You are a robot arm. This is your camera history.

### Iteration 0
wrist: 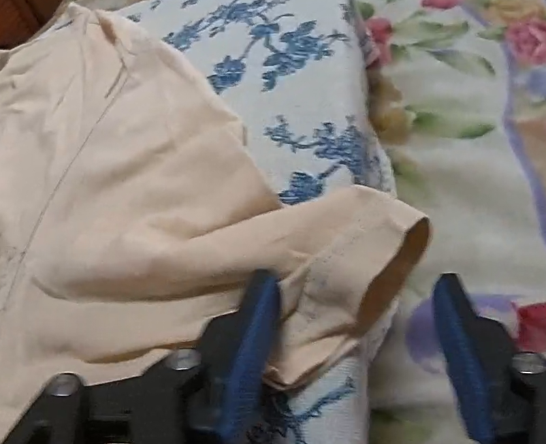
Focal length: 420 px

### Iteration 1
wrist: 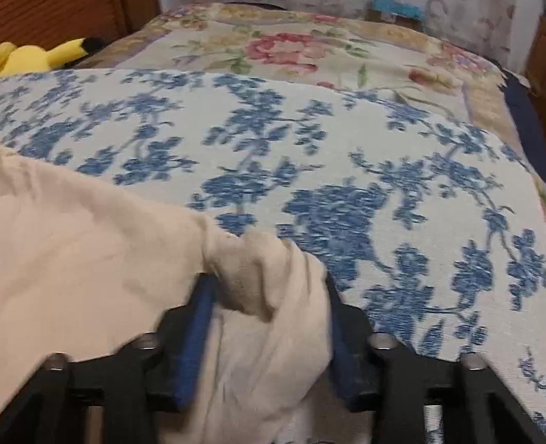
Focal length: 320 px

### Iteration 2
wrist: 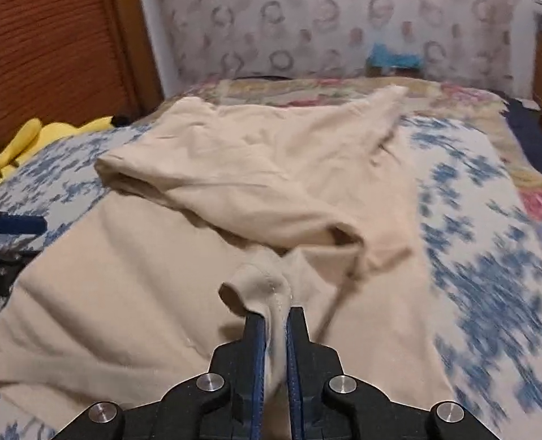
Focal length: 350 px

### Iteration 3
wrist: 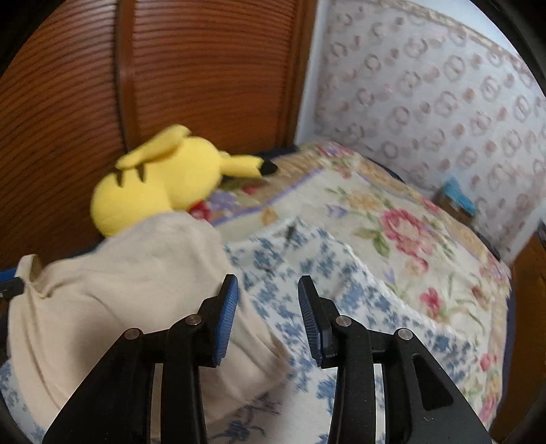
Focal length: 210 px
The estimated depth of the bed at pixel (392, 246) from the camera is 61 centimetres.
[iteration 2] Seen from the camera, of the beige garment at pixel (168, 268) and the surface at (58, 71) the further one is the surface at (58, 71).
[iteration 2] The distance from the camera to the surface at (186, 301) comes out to 18 centimetres.
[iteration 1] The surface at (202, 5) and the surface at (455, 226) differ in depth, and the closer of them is the surface at (455, 226).
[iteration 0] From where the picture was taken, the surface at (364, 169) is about 16 centimetres away.
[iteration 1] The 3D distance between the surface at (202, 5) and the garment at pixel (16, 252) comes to 134 centimetres.
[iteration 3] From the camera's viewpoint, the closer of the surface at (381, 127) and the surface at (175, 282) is the surface at (175, 282).
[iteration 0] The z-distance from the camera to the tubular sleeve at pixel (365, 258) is 12 centimetres.
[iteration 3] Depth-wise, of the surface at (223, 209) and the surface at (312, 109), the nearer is the surface at (223, 209).
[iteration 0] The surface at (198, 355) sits 8 centimetres from the camera.
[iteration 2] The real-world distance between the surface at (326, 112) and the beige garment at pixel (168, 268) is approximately 21 centimetres.
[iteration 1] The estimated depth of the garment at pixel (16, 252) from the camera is 12 centimetres.
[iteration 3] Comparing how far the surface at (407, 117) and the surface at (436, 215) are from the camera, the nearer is the surface at (436, 215).
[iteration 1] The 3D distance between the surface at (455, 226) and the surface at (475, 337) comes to 6 centimetres.
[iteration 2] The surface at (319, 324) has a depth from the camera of 16 centimetres.
